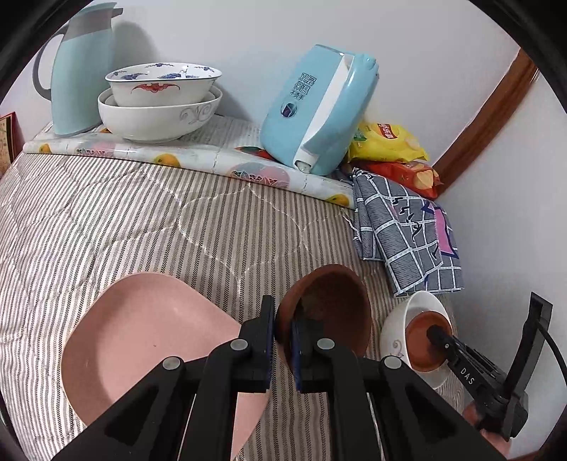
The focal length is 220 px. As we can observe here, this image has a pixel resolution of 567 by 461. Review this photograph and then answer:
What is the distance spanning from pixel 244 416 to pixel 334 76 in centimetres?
35.5

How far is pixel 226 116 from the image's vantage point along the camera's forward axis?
14.40 inches

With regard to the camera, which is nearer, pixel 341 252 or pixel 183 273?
pixel 183 273

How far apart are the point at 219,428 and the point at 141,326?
13.5 centimetres

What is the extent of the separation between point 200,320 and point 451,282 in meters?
0.414

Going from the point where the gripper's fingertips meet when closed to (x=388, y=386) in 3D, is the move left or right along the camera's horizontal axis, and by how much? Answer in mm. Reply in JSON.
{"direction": "right", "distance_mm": 36}

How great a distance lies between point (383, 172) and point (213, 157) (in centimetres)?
30.5

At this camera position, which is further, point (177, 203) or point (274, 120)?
point (274, 120)

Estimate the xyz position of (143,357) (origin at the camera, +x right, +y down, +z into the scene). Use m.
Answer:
(-0.105, 0.086, 0.127)

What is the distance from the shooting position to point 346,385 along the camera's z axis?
55mm

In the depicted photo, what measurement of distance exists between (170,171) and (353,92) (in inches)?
9.36

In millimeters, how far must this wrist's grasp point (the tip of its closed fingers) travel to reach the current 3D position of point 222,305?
81

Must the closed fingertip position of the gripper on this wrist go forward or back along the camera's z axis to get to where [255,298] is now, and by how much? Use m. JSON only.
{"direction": "forward", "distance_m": 0.075}

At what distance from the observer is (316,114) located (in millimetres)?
241

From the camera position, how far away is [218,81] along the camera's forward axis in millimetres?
309

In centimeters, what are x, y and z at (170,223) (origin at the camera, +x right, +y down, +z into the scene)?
(-11.6, -2.4, 21.1)

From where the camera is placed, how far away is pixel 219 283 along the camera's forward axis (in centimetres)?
19.9

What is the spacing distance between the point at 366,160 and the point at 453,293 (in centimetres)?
41.5

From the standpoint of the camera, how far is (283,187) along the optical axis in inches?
11.34

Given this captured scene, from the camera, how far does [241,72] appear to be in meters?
0.299

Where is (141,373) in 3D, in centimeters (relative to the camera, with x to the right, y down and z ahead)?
(-10.6, 9.7, 12.0)

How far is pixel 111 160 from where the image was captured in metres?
0.215

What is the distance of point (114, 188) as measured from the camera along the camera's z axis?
0.656ft

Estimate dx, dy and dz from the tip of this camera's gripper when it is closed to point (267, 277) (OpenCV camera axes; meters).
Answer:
(-0.013, -0.003, 0.091)

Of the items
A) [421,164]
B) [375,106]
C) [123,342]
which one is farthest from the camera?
[375,106]

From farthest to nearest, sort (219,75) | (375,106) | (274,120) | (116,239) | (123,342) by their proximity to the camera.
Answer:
(375,106) → (274,120) → (219,75) → (116,239) → (123,342)

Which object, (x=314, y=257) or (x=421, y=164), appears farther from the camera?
(x=421, y=164)
